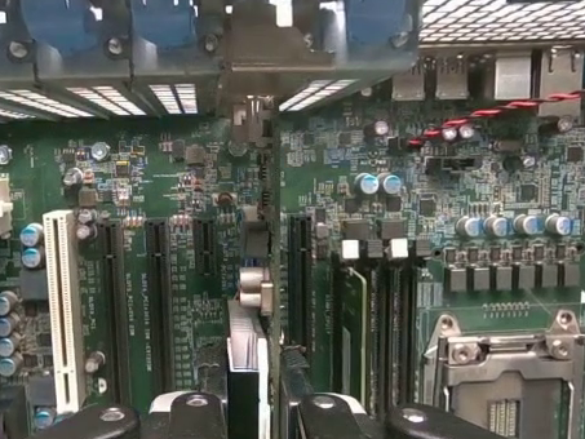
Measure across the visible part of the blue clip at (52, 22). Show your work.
Actual size ≈ 1.3 cm
Edge pixels: (26, 26), (93, 18)
Apparent size = √((93 − 26)² + (26 − 18)²) = 67 px
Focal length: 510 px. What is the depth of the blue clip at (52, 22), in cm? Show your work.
Distance from the camera = focal length × actual size / apparent size = 510 × 1.3 / 67 = 9.9 cm
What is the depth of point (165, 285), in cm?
21.8
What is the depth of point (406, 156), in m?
0.221
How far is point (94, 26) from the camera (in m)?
0.102
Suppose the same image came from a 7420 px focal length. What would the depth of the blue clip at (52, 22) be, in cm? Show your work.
Distance from the camera = focal length × actual size / apparent size = 7420 × 1.3 / 67 = 144.0 cm
